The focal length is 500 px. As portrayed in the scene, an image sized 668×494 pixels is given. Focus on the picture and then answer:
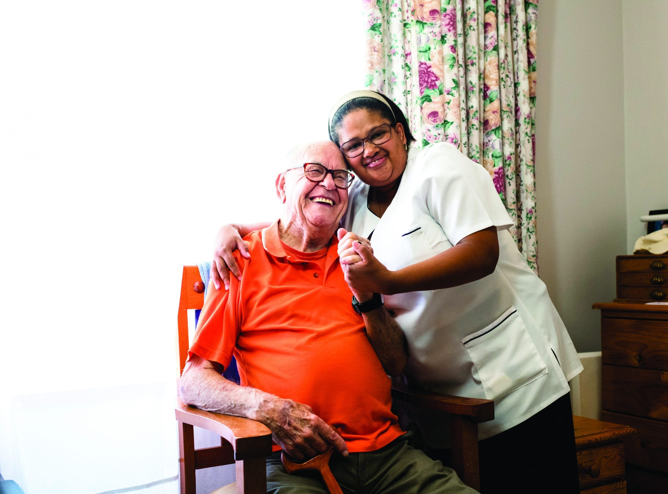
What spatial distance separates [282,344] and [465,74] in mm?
1663

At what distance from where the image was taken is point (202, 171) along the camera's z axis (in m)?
1.82

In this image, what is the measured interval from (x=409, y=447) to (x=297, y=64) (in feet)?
4.95

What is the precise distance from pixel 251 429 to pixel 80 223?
38.4 inches

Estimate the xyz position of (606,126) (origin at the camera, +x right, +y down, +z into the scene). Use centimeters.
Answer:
(167, -74, 306)

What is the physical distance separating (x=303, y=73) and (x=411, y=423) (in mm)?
1447

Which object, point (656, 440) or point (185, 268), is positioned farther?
point (656, 440)

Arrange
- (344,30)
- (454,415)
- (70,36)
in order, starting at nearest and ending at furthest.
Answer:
(454,415) < (70,36) < (344,30)

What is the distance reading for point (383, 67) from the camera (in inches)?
85.3

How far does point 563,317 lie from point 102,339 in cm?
244

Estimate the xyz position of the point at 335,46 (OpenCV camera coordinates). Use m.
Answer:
(0.01, -0.86, 2.12)

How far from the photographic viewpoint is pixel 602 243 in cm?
304

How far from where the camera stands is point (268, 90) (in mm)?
1964

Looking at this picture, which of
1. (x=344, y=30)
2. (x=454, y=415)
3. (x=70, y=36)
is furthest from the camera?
(x=344, y=30)

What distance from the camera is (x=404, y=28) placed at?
2217 mm

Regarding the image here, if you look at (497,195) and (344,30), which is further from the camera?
(344,30)

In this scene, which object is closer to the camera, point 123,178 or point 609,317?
point 123,178

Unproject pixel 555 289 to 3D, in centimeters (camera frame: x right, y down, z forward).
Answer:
(126, 24, 284)

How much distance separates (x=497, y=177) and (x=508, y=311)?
116cm

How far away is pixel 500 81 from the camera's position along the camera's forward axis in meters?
2.44

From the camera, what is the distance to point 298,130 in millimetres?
2018

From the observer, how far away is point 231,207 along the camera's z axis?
1870 mm

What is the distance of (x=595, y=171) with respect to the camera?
3018mm
